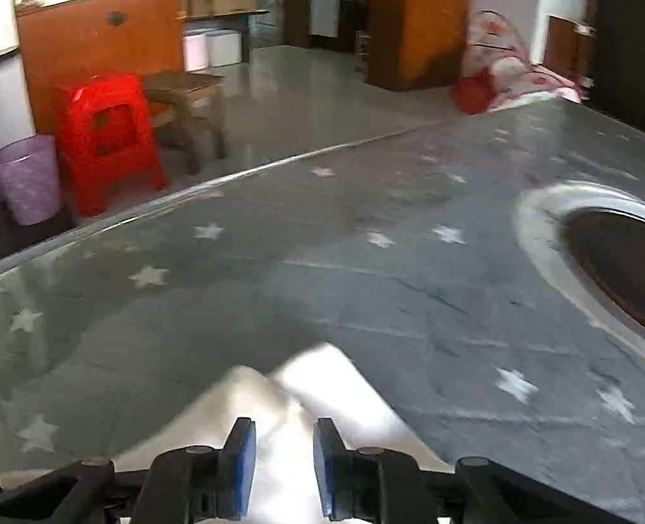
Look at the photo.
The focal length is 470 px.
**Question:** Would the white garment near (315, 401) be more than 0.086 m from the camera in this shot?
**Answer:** yes

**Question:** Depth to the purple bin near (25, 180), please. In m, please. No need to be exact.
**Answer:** 1.37

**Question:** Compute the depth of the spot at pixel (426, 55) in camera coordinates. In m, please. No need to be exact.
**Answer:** 3.24

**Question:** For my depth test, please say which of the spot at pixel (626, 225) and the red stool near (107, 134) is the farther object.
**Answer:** red stool near (107, 134)

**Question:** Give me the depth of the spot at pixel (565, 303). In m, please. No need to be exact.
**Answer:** 0.30

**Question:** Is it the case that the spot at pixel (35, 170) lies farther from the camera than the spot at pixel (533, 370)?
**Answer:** yes

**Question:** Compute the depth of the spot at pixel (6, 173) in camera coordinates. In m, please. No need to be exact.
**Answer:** 1.34

